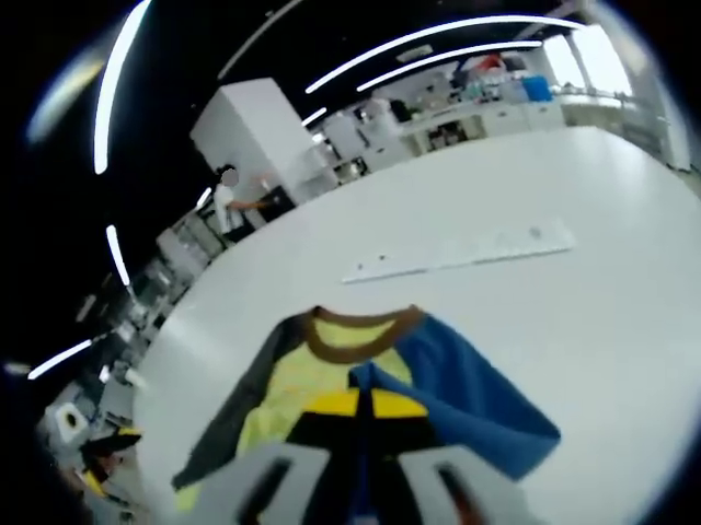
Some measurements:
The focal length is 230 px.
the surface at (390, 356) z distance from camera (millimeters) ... 189
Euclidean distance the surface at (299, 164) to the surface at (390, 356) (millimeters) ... 2916
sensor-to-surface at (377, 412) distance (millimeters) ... 87
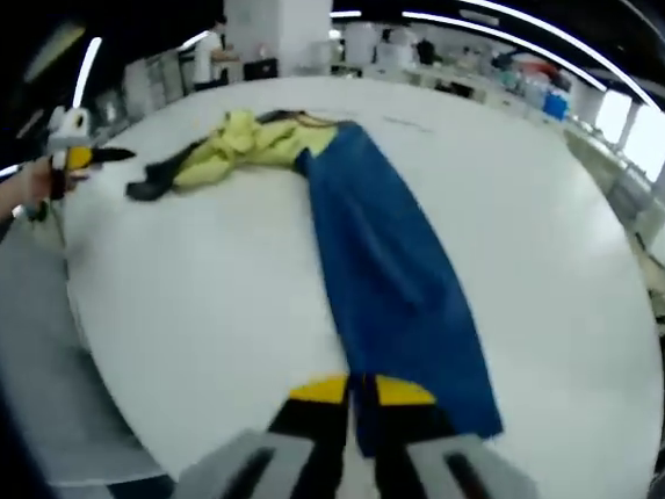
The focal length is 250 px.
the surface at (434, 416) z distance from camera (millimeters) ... 67
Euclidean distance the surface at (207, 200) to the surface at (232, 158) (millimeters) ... 70
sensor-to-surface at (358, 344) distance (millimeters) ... 139
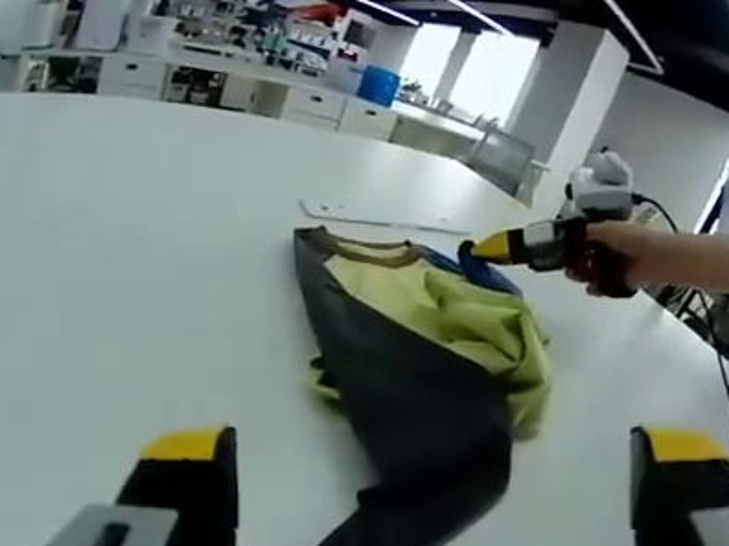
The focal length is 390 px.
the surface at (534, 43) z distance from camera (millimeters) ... 4706
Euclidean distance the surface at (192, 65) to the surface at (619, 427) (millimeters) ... 2564
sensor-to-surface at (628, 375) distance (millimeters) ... 392
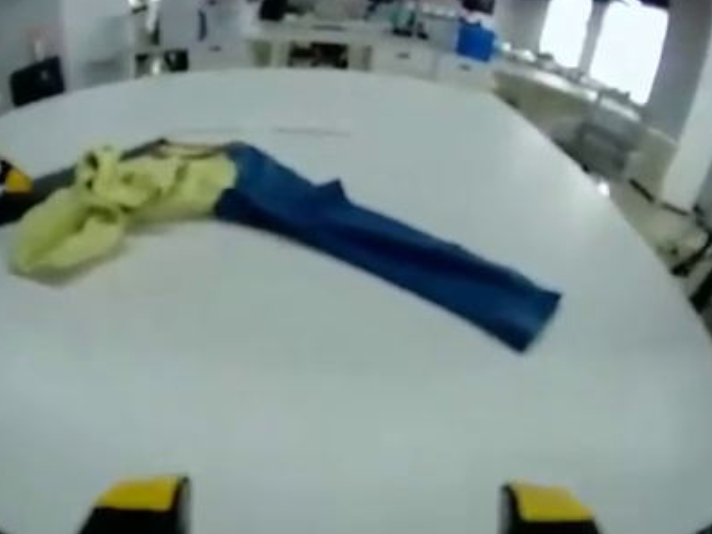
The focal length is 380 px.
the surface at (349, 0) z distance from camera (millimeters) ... 5226
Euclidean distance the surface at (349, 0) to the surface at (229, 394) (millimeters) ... 6817
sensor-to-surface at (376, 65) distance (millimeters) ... 2189
